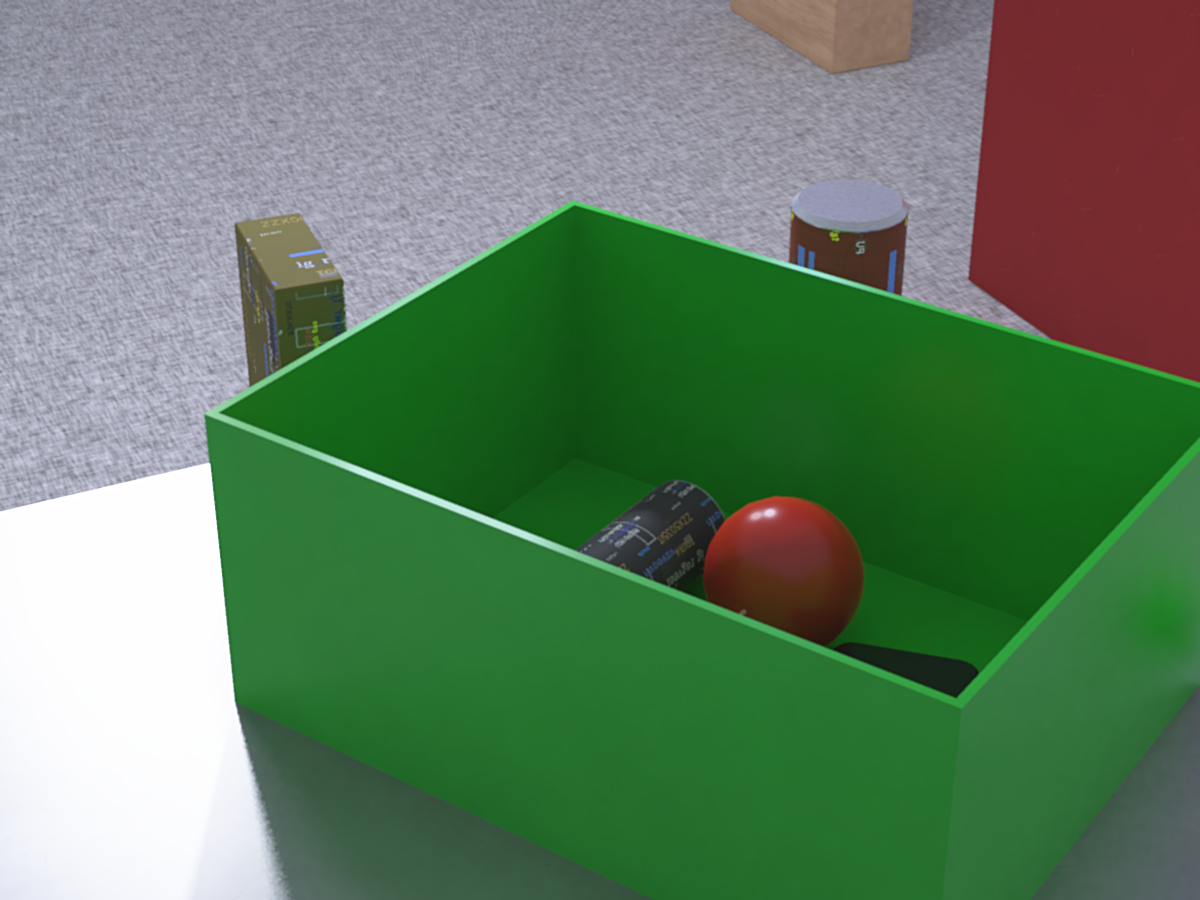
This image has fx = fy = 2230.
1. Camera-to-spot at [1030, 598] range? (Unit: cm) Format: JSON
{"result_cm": 119.3}
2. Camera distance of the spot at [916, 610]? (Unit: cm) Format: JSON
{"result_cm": 120.9}
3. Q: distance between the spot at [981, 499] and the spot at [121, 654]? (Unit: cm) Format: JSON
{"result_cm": 46.3}
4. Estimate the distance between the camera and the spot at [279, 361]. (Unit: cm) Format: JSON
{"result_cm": 120.7}
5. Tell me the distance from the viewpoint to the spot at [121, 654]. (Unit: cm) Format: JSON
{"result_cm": 117.9}
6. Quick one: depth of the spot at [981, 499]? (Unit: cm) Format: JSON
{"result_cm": 118.4}
